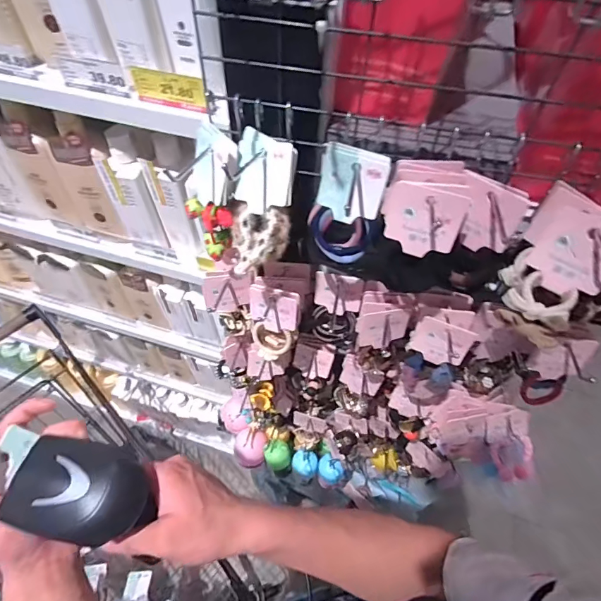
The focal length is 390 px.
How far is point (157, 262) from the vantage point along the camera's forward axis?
2.380 feet

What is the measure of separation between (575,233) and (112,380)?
1.40m

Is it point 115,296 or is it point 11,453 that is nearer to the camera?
point 11,453

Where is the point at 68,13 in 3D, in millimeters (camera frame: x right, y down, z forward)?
(-251, -311, 429)

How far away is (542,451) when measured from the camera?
172.1 cm

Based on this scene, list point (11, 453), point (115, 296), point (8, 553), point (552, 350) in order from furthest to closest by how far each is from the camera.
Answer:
point (115, 296), point (552, 350), point (11, 453), point (8, 553)

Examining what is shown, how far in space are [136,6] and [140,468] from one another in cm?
44.3

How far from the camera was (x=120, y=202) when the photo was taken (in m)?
0.63

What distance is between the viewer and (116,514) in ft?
0.97

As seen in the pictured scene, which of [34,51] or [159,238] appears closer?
[34,51]

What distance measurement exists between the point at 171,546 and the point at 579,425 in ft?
6.00

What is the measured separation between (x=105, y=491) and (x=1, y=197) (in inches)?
27.20

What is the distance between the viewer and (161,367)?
1.15 meters

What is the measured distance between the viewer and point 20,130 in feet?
1.92

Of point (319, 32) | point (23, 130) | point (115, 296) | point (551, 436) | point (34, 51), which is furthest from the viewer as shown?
point (551, 436)

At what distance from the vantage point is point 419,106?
35.1cm

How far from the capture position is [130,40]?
17.03 inches

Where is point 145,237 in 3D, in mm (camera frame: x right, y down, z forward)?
(-270, -110, 689)

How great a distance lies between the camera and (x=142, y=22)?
41.2cm

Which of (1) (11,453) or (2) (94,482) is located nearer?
(2) (94,482)

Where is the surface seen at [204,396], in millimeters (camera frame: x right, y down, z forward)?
(-302, 302, 1237)

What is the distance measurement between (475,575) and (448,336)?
0.21m

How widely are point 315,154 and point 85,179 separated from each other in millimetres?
449
